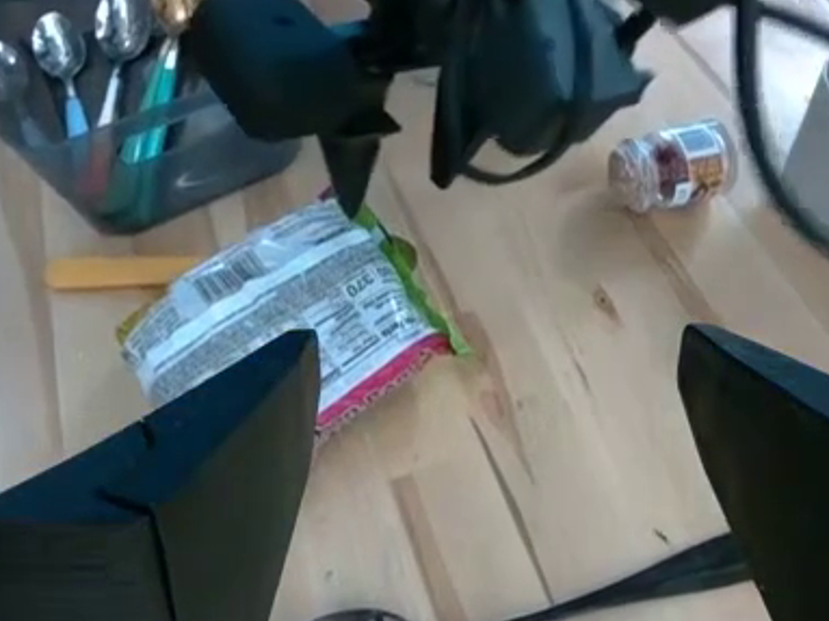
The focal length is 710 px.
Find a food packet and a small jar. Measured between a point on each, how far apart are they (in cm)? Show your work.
Food packet: pixel (314, 273), depth ≈ 30.4 cm
Small jar: pixel (672, 167), depth ≈ 35.2 cm
Offset across the image ≈ 17.7 cm
Depth offset = 35.2 − 30.4 = 4.8 cm
Distance = √(offset across the image² + depth offset²) = √(17.7² + 4.8²) = 18.3 cm
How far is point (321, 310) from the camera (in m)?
0.295
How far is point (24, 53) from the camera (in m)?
0.405
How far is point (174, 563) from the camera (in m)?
0.063
